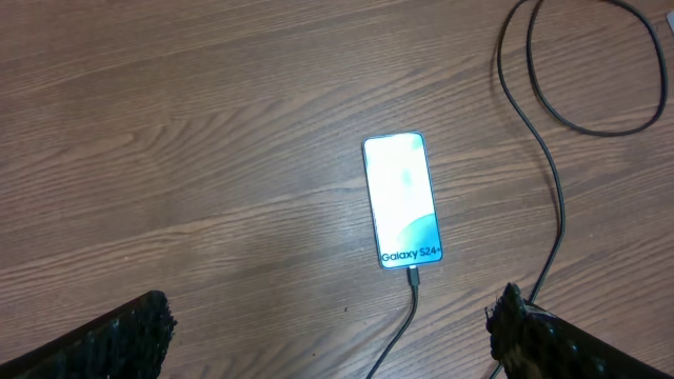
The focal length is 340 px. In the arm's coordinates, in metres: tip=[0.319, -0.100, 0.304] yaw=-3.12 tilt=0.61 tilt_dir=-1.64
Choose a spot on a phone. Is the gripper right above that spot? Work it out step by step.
Phone: at (396, 158)
Spot straight below the gripper: (319, 259)
Gap right in the picture ≈ 0.090 m
Gap up in the picture ≈ 0.120 m
Picture right, in the arm's axes = (cos(yaw), sin(yaw)) = (cos(-3.12), sin(-3.12)) = (-1.000, -0.022)
Picture up, in the arm's axes = (-sin(yaw), cos(yaw)) = (0.022, -1.000)
Move = gap right × picture right + gap up × picture up = 0.090 × (-1.000, -0.022) + 0.120 × (0.022, -1.000) = (-0.087, -0.122) m
Goal = tip + move = (0.319, -0.100) + (-0.087, -0.122) = (0.232, -0.222) m
Distance to move = √((-0.087)² + (-0.122)²) = 0.150 m
Lined up (within 0.02 m)? 0.150 ≥ 0.02, so no
